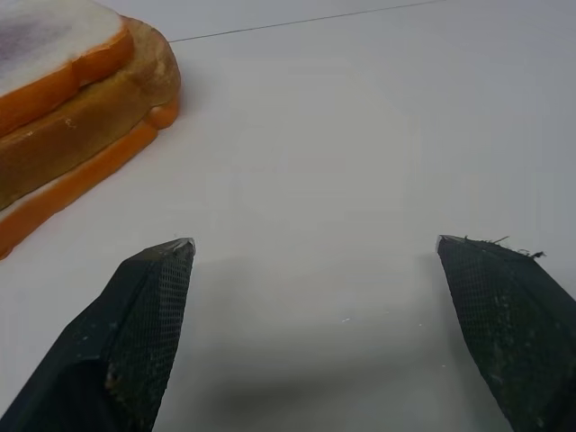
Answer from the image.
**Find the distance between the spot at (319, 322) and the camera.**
around 10.3cm

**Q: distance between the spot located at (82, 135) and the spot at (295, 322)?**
around 11.3cm

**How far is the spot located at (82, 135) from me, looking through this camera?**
around 14.2cm

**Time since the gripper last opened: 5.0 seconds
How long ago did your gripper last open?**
My gripper last opened 5.0 seconds ago.

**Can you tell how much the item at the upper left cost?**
No, I can't tell its price from the photo.

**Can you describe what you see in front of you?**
I see a pale, smooth surface with what looks like a stack of bread slices at the upper left, and my two dark gripper fingers at the bottom.

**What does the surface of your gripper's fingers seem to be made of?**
Dark, textured rubber-like material

